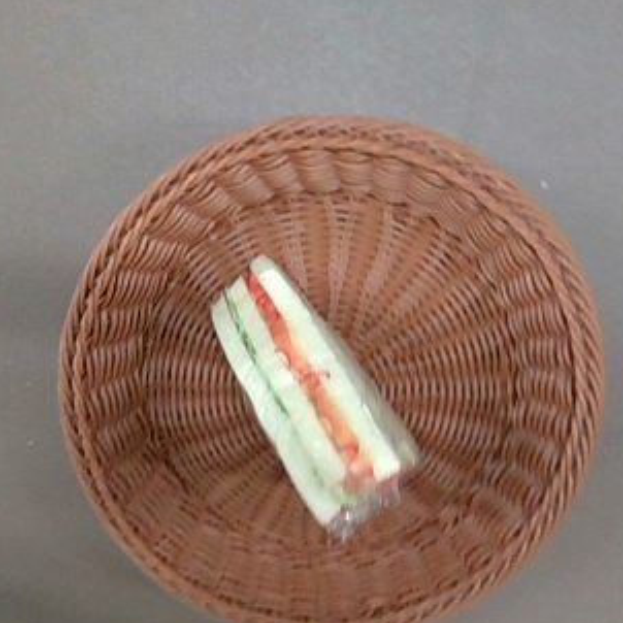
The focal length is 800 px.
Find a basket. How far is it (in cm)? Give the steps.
Position in the image: (522, 359)
Endpoints: (58, 378), (601, 378)
Size in the image = 601 − 58 = 543 px
Physical size ≈ 28.9 cm
Distance from the camera = focal length × physical size / size in the image = 800 × 28.9 / 543 = 42.6 cm
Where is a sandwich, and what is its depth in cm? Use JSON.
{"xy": [312, 392], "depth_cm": 38.8}
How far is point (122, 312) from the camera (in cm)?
44.5
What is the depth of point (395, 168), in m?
0.40
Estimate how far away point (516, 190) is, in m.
0.39
